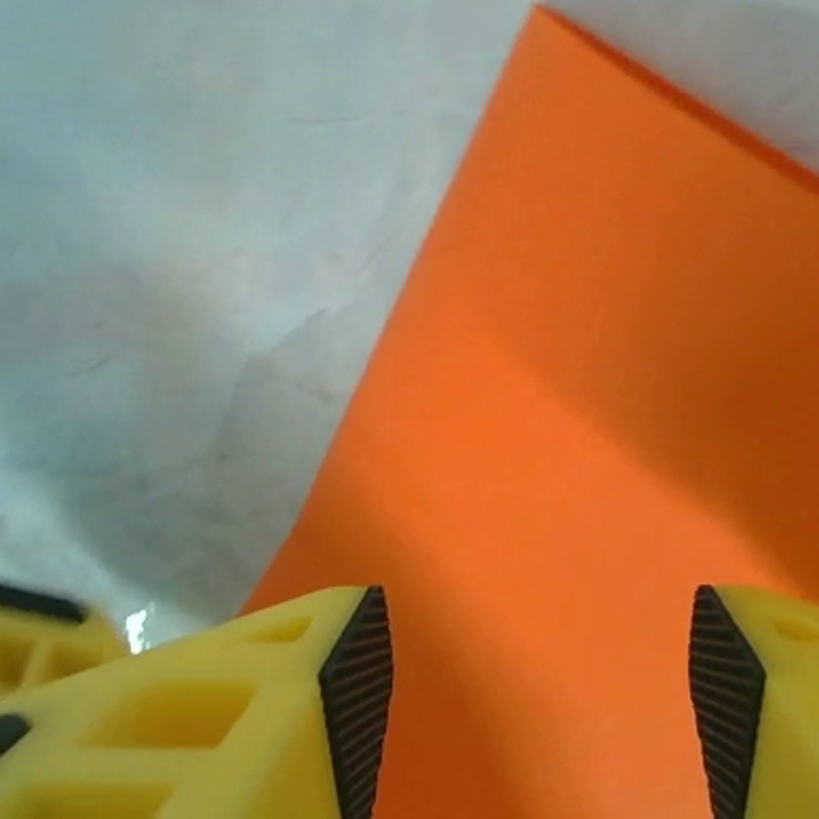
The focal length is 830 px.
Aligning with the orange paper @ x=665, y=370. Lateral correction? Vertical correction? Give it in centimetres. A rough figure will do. right: 2 and up: 1
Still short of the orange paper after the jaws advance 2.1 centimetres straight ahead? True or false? true
